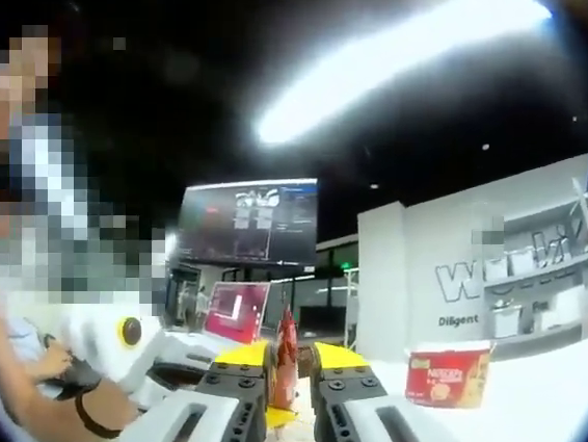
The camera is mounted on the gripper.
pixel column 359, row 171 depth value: 2.53 meters
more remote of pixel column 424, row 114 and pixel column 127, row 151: pixel column 127, row 151
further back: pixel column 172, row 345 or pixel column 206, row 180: pixel column 206, row 180
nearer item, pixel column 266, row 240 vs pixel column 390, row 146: pixel column 266, row 240
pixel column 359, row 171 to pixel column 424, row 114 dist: 1.07 meters
